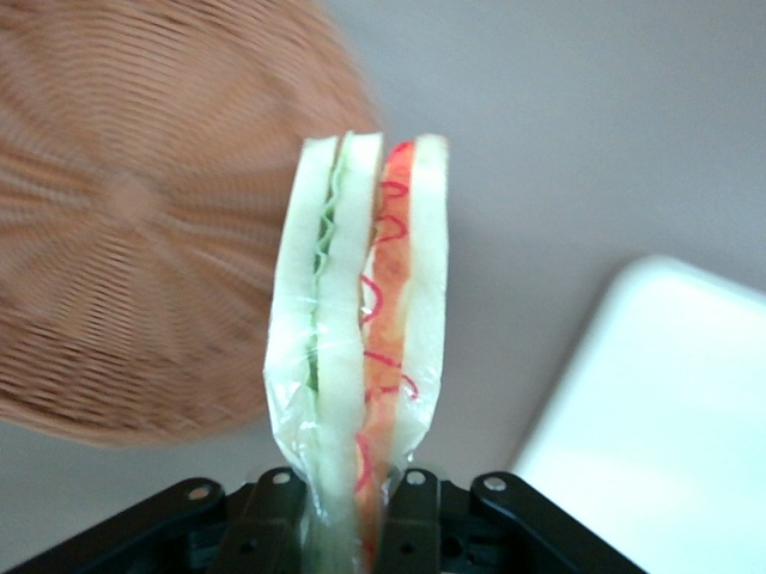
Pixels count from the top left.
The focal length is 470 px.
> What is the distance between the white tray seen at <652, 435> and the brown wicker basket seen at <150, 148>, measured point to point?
408 millimeters
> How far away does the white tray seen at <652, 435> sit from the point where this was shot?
360 millimeters
